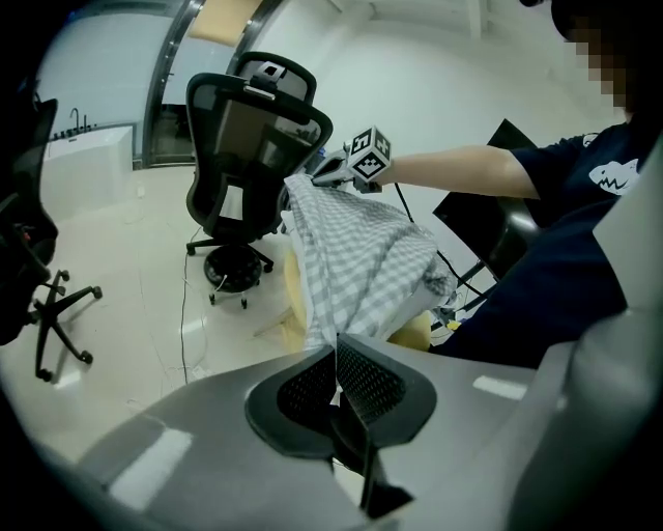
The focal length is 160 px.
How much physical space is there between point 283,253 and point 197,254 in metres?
0.698

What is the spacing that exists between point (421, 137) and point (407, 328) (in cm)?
140.3

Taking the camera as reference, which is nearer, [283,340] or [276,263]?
[283,340]

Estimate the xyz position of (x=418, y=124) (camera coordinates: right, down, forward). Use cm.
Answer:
(68.9, -111.3, 94.9)

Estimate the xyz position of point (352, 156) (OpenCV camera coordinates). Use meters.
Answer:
(0.037, -0.207, 0.276)

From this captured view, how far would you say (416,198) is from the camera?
1152 millimetres

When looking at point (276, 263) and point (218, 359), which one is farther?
point (276, 263)

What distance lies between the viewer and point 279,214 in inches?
29.58

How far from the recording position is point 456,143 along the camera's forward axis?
835mm

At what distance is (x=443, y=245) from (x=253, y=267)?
1415mm

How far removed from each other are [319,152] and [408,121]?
2.664 feet

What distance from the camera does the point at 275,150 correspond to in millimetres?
493

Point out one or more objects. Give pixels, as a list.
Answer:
- pillow (301,302)
- cloth (352,259)

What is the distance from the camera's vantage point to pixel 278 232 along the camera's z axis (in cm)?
152.2

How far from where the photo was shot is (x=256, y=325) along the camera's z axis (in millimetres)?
857

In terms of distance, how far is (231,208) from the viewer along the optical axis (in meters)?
0.586

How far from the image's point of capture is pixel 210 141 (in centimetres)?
40.6

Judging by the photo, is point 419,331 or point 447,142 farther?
point 447,142
